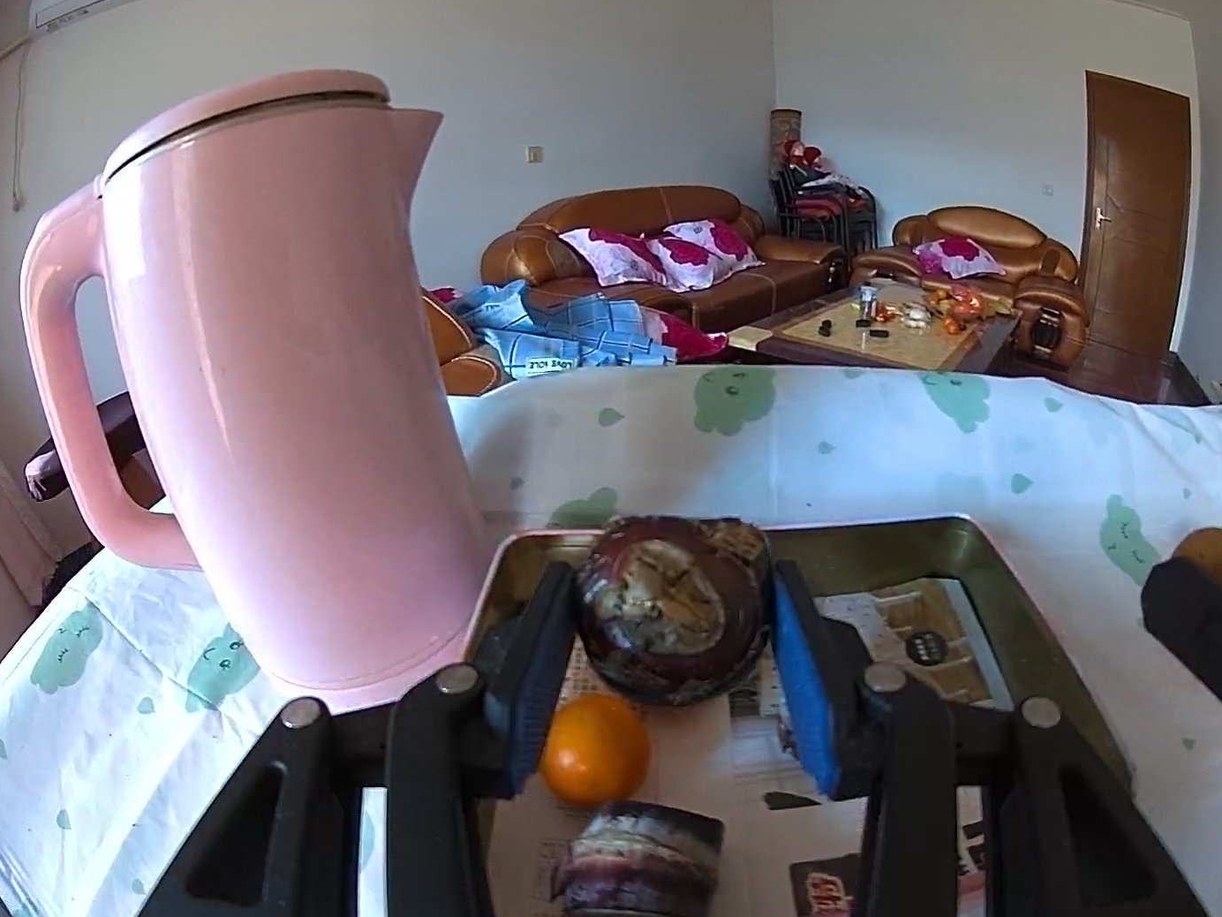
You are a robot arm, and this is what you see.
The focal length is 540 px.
Q1. Exchanging the tall pink kettle with the dark brown wrinkled fruit located at x=674, y=609, does the tall pink kettle travel toward the image's right or left side?
A1. Right

Q2. An arrow in the image starts at the orange located at x=595, y=749 and ends at the tall pink kettle. Ignoring vertical movement, which way does it point, left or right?
A2. Left

Q3. Reading the image from its top edge downward, does the tall pink kettle come before the dark brown wrinkled fruit located at x=674, y=609?
A3. Yes

Q4. Would the part of the pink tin tray located at x=1039, y=660 be in the half of this photo touching the neighbouring image if the neighbour went on the left?
A4. No

